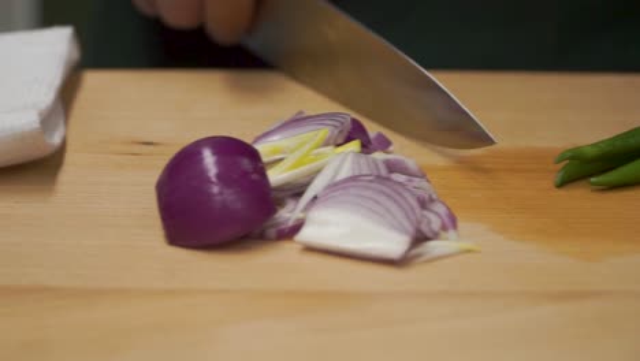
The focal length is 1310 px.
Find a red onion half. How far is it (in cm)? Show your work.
Location: (214, 193)
Edge pixels: (163, 224), (261, 163)
Apparent size = √((261 − 163)² + (224 − 163)²) = 115 px
Real size ≈ 5.4 cm
Distance from the camera = focal length × real size / apparent size = 1310 × 5.4 / 115 = 61.5 cm
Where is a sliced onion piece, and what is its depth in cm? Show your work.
Location: (363, 219)
Edge pixels: (304, 223), (419, 215)
Apparent size = √((419 − 304)² + (223 − 215)²) = 115 px
Real size ≈ 5.4 cm
Distance from the camera = focal length × real size / apparent size = 1310 × 5.4 / 115 = 61.5 cm
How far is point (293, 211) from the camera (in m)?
0.64
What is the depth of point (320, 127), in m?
0.67
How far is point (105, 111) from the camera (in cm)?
74.4
